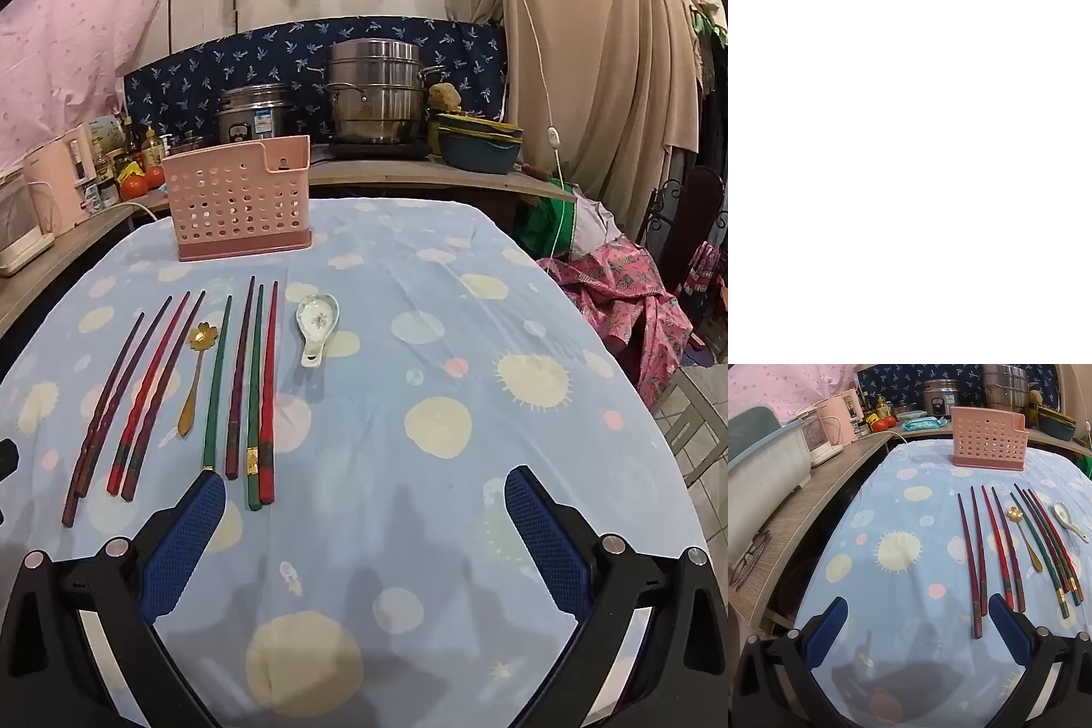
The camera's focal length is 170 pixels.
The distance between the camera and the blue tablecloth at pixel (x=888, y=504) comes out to 30.7 centimeters.
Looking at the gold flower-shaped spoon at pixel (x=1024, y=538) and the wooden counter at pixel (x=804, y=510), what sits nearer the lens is the gold flower-shaped spoon.
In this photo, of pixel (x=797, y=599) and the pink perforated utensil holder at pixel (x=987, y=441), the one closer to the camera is the pink perforated utensil holder at pixel (x=987, y=441).
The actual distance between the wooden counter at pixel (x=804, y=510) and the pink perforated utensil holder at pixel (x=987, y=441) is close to 40.9 centimeters.
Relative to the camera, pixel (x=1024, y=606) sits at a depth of 15.0 centimeters.
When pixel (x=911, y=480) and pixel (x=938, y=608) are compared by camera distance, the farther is pixel (x=911, y=480).
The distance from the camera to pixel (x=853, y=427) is 58.2 centimeters.
